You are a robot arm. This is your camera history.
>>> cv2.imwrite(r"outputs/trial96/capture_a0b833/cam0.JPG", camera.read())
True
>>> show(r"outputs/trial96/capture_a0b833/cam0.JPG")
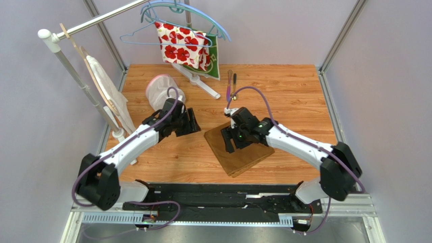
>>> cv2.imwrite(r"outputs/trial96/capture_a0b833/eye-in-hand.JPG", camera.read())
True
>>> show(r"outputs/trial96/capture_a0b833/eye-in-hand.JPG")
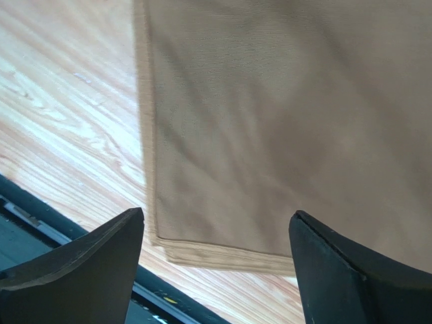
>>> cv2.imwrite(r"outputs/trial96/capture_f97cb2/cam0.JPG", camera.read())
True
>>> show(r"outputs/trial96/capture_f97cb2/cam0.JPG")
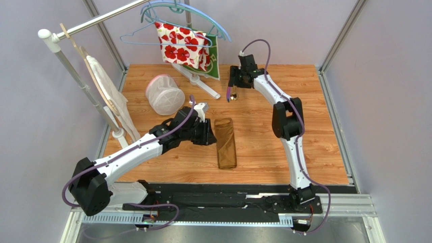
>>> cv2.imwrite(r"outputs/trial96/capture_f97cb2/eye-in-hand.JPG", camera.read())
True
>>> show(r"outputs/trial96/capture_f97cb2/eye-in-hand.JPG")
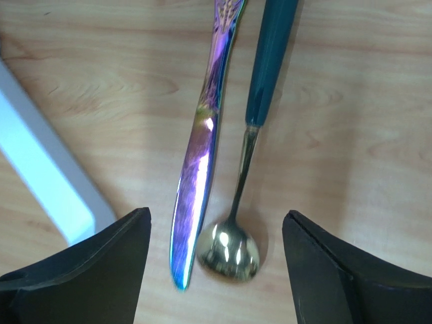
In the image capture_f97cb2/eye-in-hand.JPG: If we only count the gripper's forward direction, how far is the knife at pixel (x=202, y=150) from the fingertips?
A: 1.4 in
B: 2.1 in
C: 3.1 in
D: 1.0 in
B: 2.1 in
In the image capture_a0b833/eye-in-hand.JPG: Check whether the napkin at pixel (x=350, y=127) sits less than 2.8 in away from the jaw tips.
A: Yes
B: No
B: No
